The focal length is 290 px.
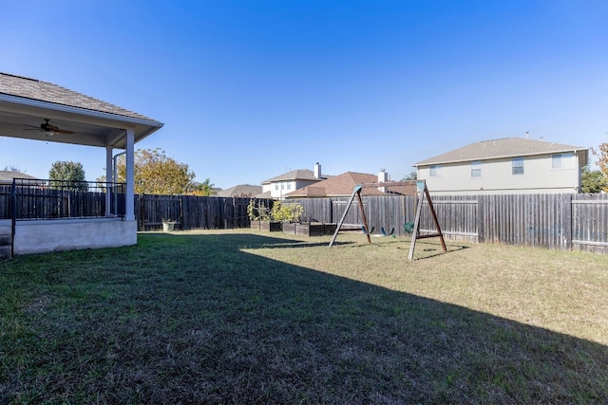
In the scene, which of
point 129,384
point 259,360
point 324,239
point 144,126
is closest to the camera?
point 129,384

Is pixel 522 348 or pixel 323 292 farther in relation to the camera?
pixel 323 292

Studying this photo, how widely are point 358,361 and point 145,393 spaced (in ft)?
4.70

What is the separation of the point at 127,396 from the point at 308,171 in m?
34.2

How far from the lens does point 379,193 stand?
22891 mm

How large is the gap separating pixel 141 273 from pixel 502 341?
4.90 m

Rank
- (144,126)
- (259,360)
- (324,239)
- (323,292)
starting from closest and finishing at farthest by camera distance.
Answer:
1. (259,360)
2. (323,292)
3. (144,126)
4. (324,239)

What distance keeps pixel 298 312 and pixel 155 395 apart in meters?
1.66

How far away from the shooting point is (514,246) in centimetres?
857

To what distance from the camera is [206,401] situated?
169 centimetres

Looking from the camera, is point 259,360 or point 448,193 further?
point 448,193

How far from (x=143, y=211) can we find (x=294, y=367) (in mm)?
12806

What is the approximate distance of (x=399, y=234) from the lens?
1119 centimetres

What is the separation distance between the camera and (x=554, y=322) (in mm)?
3016

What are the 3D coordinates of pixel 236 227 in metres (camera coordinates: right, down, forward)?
(-3.52, 1.28, 14.97)

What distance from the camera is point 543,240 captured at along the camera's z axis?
8.11 m

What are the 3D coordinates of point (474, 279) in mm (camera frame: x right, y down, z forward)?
(2852, 1287, 4824)

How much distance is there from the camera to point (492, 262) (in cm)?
627

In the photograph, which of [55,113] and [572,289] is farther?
[55,113]

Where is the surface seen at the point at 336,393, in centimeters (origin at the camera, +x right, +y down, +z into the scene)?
(20, 119, 180)

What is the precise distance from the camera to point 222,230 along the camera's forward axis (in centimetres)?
1371

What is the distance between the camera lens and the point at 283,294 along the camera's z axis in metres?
3.81

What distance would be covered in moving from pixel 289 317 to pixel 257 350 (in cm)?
76
